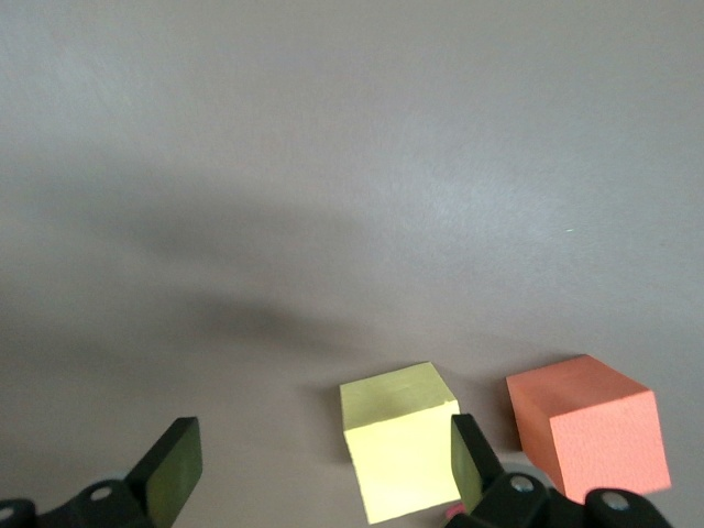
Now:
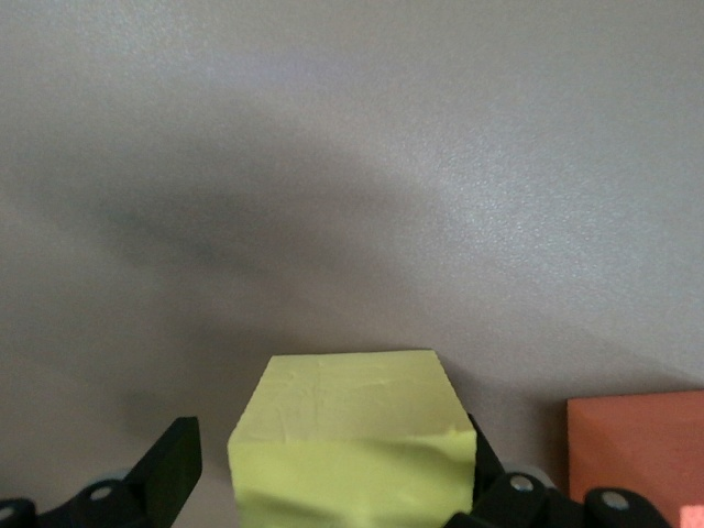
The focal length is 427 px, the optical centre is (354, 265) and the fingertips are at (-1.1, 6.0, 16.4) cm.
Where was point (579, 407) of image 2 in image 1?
[511, 381]
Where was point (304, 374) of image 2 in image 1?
[363, 391]
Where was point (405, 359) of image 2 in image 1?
[415, 369]
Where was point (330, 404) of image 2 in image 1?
[381, 404]
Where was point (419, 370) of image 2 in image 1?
[424, 374]
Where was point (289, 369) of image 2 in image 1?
[354, 390]
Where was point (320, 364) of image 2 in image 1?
[369, 384]
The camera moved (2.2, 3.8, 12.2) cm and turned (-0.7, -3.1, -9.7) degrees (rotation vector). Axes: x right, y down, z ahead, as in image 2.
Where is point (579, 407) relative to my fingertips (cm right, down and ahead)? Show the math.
In image 1: (511, 381)
Lens distortion: small
Without the rotation = (511, 381) rotated by (0.7, 3.1, 9.7) degrees = (515, 405)
Disparity in x = 515 - 579 = -64 px
Pixels from centre = 515 - 354 = 161 px
Depth = (focal length * move right - pixels from centre * move ahead) / disparity = (427 * 2.2 - 161 * 12.2) / (-64) = (939.4 - 1964.2) / (-64) = -1024.8 / (-64) = 16.0 cm
Right of the camera = (x - centre x) * depth / focal length = (579 - 354) * 16.0 / 427 = 8.4 cm
Down from the camera = (y - centre y) * depth / focal length = (407 - 265) * 16.0 / 427 = 5.3 cm
From the fingertips = (right, down, depth) - fingertips = (8.4, 5.3, 16.0) - (-1.1, 6.0, 16.4) = (9.5, -0.7, -0.4) cm
Between the fingers? no
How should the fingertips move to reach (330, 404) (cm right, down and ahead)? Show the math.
In image 1: (381, 404)
Lens distortion: small
Without the rotation = (381, 404) rotated by (0.7, 3.1, 9.7) degrees = (381, 403)
Disparity in x = 381 - 330 = 51 px
Pixels from centre = 381 - 354 = 27 px
Depth = (focal length * move right - pixels from centre * move ahead) / disparity = (427 * 2.2 - 27 * 12.2) / 51 = (939.4 - 329.4) / 51 = 610 / 51 = 12.0 cm
Right of the camera = (x - centre x) * depth / focal length = (330 - 354) * 12.0 / 427 = -0.7 cm
Down from the camera = (y - centre y) * depth / focal length = (404 - 265) * 12.0 / 427 = 3.9 cm
From the fingertips = (right, down, depth) - fingertips = (-0.7, 3.9, 12.0) - (-1.1, 6.0, 16.4) = (0.4, -2.1, -4.4) cm
Between the fingers? no
